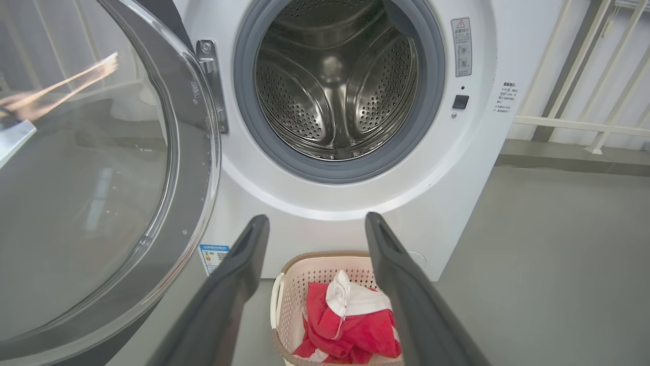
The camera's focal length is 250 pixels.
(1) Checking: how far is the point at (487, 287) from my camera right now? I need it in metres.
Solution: Approximately 0.667 metres.
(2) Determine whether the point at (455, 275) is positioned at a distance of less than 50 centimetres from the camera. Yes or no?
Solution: No.
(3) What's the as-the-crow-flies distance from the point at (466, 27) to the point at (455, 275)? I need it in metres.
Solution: The distance is about 0.613 metres.
